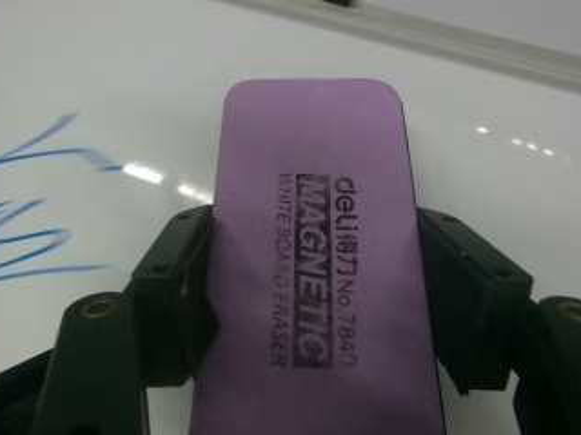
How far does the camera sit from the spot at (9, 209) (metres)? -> 0.126
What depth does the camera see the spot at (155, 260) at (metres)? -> 0.071
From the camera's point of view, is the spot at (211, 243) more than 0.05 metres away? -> yes
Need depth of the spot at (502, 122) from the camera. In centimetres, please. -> 14.2
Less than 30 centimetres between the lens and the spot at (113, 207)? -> yes
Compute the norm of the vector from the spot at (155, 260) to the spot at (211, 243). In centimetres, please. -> 1.6
